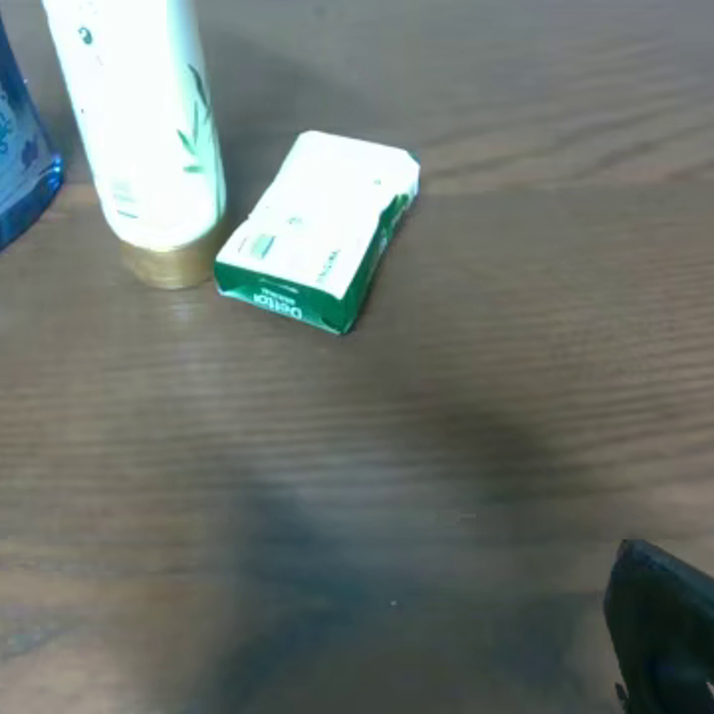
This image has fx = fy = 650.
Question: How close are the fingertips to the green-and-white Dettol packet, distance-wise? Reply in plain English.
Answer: The straight-line distance between the gripper tips and the green-and-white Dettol packet is 15.9 cm.

